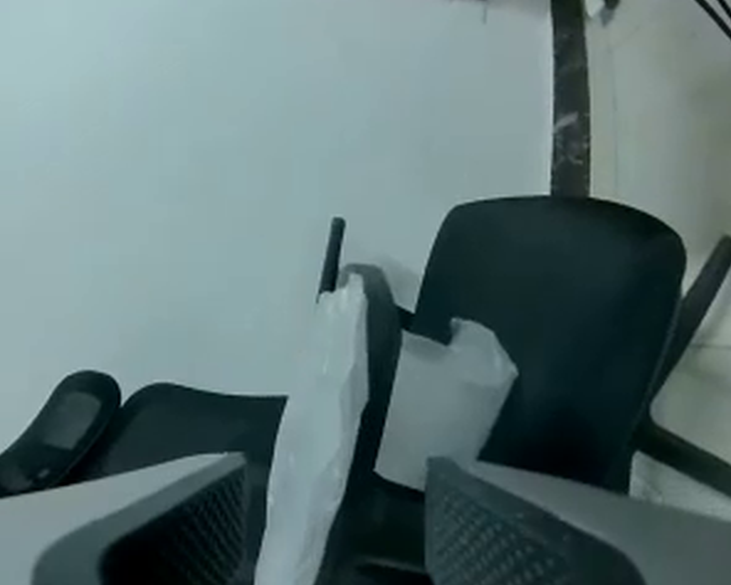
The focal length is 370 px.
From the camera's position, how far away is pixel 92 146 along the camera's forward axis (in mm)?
747

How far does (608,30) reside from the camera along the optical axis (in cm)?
77.6

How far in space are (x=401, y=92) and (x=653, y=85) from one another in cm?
59.9

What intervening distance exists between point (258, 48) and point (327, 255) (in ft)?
1.988

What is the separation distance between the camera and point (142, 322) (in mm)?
757

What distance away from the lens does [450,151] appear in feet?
2.831

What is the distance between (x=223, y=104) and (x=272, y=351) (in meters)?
0.602

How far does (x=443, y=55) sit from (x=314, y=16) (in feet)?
1.179

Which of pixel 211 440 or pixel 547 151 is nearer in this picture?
pixel 211 440

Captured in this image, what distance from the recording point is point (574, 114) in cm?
87.4

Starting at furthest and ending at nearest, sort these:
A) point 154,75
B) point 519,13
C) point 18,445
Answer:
point 519,13
point 154,75
point 18,445

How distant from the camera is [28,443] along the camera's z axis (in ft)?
1.599

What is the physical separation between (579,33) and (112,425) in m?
1.547

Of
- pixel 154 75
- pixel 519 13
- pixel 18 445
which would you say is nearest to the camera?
pixel 18 445

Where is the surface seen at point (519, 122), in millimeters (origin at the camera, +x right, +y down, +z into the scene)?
(412, -444, 888)

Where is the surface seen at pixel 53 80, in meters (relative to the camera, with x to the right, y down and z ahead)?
(-0.855, -0.577, 0.729)

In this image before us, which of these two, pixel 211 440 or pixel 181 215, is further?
pixel 181 215

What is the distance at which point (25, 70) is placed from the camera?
0.714 m

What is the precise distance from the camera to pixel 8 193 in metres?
0.709

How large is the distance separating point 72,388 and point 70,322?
23.2 centimetres

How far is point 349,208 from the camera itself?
830mm

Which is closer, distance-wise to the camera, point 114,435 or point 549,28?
point 114,435

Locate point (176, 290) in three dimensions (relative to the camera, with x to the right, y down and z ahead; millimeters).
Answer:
(-422, -2, 770)
